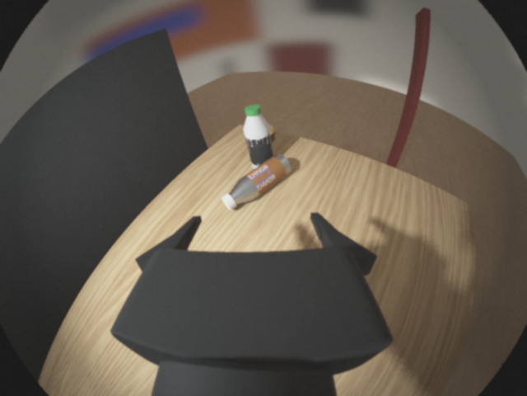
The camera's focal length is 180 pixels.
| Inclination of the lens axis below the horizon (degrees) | 50 deg |
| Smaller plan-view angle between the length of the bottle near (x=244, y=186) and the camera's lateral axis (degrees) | 40 deg |
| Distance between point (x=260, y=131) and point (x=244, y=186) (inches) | 4.5 inches |
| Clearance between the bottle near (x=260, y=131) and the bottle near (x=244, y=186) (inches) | 0.3 inches |
